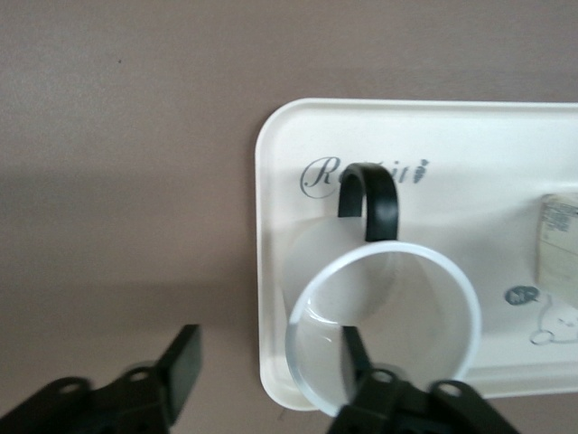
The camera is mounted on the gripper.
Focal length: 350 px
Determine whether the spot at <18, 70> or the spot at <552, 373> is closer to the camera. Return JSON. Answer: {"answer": "spot at <18, 70>"}
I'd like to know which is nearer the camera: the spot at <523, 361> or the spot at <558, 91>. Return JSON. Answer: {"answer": "spot at <558, 91>"}
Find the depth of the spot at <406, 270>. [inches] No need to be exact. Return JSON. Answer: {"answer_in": 9}
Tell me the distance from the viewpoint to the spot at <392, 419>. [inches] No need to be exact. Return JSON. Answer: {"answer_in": 4}
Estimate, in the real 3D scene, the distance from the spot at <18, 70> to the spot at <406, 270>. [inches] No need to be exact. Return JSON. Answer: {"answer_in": 11}
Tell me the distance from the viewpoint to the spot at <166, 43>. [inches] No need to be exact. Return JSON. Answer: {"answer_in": 8}
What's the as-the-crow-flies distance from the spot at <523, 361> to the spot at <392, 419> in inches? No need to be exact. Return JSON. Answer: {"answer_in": 10}
